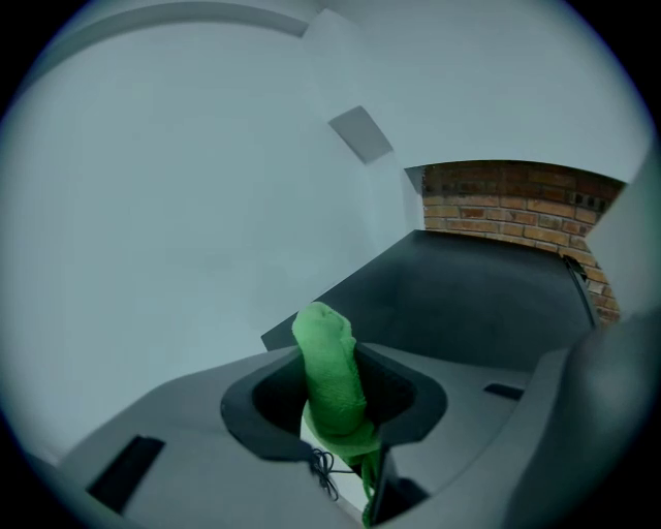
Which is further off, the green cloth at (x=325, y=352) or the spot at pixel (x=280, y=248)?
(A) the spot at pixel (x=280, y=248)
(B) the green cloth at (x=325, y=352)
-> A
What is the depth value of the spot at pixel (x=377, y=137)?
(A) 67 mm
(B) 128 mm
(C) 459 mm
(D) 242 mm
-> C
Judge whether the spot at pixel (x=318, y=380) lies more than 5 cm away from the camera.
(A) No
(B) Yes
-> B
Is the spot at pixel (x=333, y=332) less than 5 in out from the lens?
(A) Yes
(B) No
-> A
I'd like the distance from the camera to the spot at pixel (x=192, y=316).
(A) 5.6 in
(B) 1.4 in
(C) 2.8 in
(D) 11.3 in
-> D
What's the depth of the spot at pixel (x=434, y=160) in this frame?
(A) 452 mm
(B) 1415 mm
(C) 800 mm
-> A
